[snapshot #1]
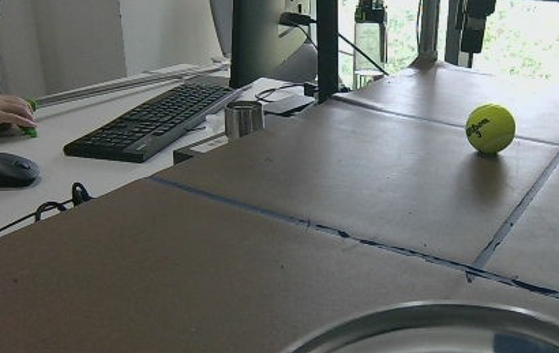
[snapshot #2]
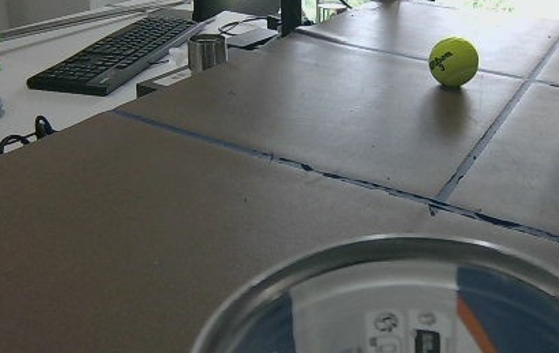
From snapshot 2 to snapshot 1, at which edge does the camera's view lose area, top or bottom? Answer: Bottom.
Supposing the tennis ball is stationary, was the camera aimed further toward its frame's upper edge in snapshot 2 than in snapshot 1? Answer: No.
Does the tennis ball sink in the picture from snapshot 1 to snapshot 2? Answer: No.
